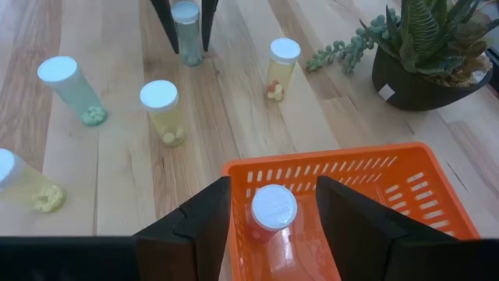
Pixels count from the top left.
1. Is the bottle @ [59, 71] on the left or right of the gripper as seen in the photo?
left
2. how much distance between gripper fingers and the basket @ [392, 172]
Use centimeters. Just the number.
14.3
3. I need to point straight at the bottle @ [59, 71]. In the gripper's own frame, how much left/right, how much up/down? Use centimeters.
left: 15.2, then up: 3.9
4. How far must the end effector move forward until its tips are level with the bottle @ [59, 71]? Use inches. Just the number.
3.8
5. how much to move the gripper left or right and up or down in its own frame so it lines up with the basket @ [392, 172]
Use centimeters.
right: 10.5, then down: 4.0
